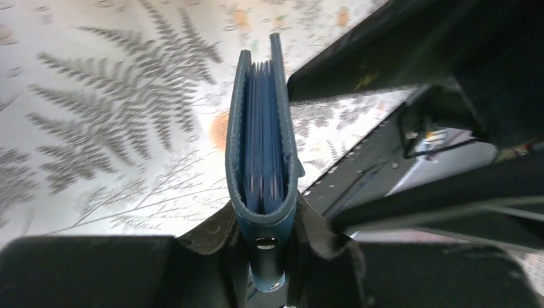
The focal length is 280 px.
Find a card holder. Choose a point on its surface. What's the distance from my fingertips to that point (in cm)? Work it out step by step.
Where the fingertips would meet: at (269, 191), depth ≈ 14.9 cm
Card holder: at (263, 167), depth ≈ 7.7 cm
Forward = object depth - fingertip depth = 7.7 - 14.9 = -7.2 cm
Right of the fingertips ≈ -0.1 cm
Down from the fingertips ≈ -1.6 cm
Straight-line distance = sqrt(forward^2 + right^2 + down^2) = sqrt((-7.2)^2 + (-0.1)^2 + (-1.6)^2) = 7.4 cm
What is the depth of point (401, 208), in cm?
6.8
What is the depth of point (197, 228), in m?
0.09
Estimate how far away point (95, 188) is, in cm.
19.8
